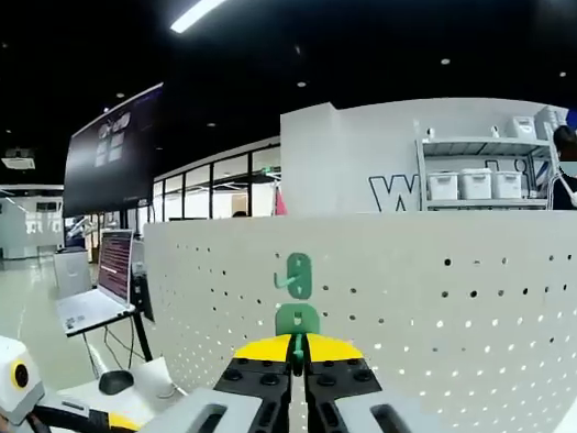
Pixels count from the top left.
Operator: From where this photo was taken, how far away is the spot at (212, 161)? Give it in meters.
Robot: Around 4.38 m.
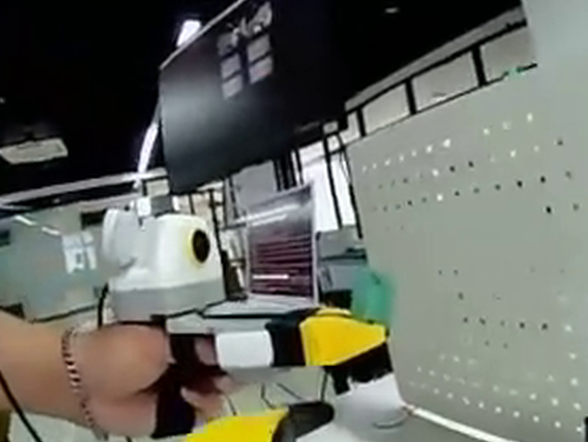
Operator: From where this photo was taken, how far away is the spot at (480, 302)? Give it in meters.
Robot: Around 0.40 m.
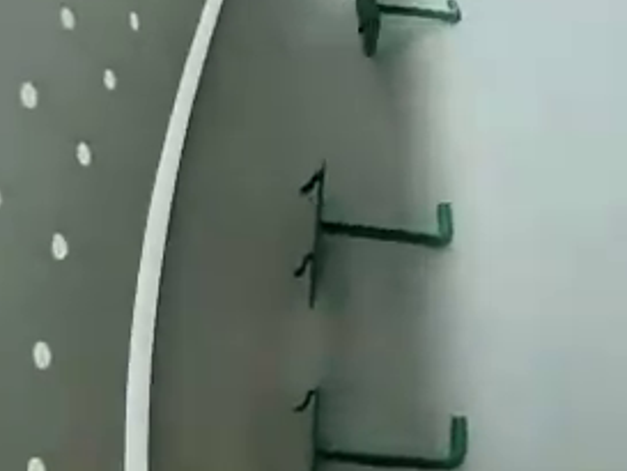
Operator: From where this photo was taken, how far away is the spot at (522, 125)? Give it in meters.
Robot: Around 0.16 m.
